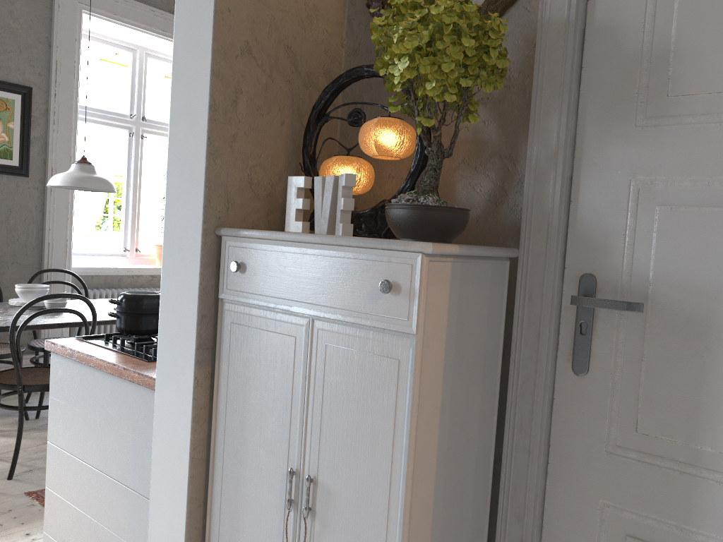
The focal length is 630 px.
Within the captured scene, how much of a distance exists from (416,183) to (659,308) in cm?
58

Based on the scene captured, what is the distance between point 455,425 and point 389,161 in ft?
2.59

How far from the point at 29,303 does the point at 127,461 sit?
1.49m

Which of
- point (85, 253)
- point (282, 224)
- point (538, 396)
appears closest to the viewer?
point (538, 396)

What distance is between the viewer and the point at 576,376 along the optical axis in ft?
4.62

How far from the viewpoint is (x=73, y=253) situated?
503cm

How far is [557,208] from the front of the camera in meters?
1.40

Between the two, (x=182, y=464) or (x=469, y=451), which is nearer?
(x=469, y=451)

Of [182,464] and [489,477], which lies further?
[182,464]

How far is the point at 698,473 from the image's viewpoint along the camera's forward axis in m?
1.25

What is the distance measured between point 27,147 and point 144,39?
1.38 metres

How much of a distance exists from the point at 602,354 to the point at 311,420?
66 cm

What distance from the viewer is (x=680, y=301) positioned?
127cm

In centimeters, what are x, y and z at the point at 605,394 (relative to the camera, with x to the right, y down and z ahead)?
(47, 27, 137)

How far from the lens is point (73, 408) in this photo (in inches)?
82.0

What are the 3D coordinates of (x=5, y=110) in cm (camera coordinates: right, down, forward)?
(-257, -108, 420)

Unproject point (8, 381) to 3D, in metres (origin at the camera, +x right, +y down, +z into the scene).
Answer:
(-1.91, 0.56, 3.15)

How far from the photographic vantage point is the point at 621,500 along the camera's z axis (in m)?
1.35

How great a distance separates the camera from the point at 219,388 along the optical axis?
1580 mm

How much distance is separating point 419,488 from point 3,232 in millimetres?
4103

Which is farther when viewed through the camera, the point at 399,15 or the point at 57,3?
the point at 57,3

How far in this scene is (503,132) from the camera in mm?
1548

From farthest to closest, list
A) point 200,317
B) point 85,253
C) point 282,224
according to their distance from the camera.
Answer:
point 85,253, point 282,224, point 200,317
